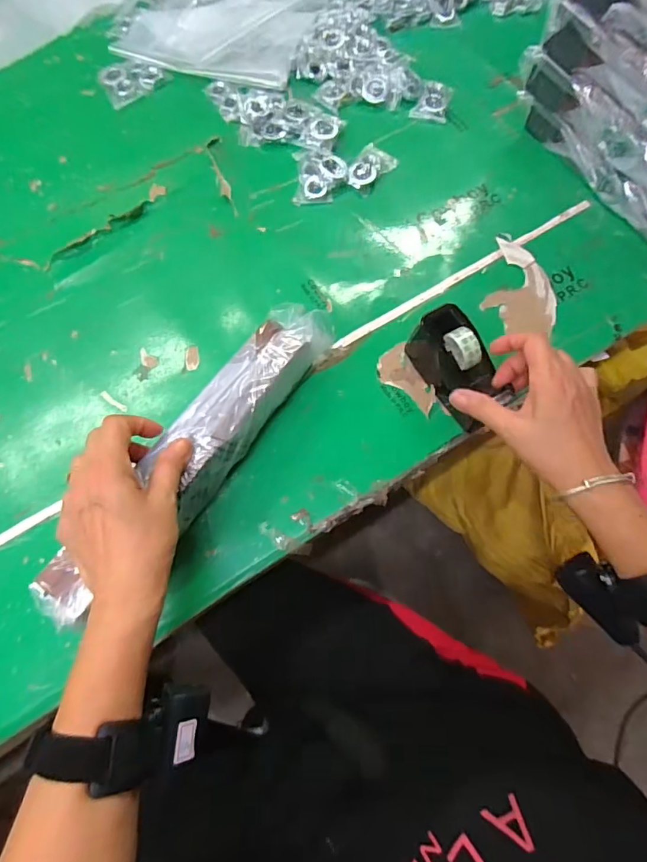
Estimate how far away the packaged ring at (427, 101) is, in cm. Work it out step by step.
Edges: (436, 81), (426, 121)
Physical span ≈ 5.4 cm
Span in pixels = sqrt((436 - 426)^2 + (121 - 81)^2) = 41 px
Focal length ≈ 470 px
Depth = focal length * physical span / span in pixels = 470 * 5.4 / 41 = 61.9 cm
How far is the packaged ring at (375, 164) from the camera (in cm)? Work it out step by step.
Edges: (385, 152), (353, 188)
Physical span ≈ 6.0 cm
Span in pixels = sqrt((385 - 353)^2 + (188 - 152)^2) = 48 px
Depth = focal length * physical span / span in pixels = 470 * 6.0 / 48 = 58.8 cm
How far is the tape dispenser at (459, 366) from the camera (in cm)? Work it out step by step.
Edges: (435, 309), (506, 405)
Physical span ≈ 11.7 cm
Span in pixels = sqrt((506 - 435)^2 + (405 - 309)^2) = 119 px
Depth = focal length * physical span / span in pixels = 470 * 11.7 / 119 = 46.2 cm
